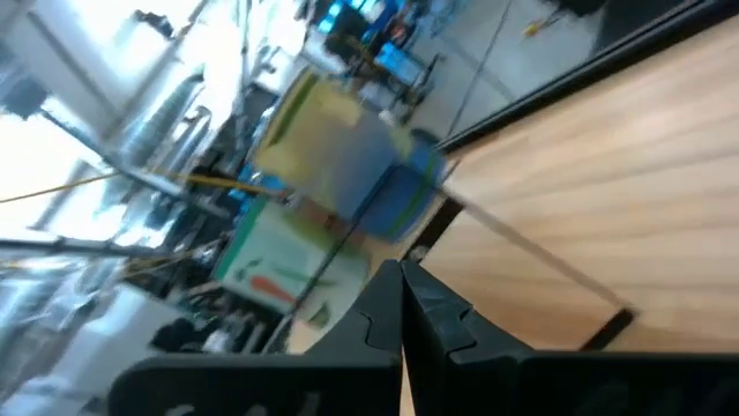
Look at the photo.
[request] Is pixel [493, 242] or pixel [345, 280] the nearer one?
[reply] pixel [345, 280]
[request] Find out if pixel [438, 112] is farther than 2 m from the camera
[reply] yes
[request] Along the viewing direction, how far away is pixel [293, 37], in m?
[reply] about 4.01 m
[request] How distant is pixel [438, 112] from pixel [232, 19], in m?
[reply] about 2.32 m
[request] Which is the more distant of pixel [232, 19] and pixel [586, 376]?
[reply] pixel [232, 19]
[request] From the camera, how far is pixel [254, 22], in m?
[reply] about 3.92 m
